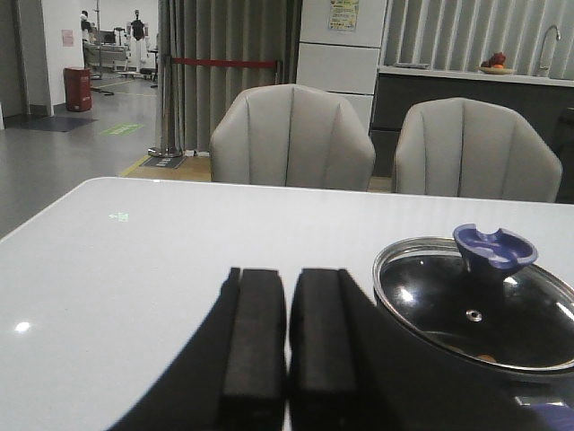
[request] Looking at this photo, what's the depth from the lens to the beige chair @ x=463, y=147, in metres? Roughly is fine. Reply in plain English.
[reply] The depth is 1.37 m.
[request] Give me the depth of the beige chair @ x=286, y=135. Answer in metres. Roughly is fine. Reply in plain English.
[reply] Depth: 1.38 m.
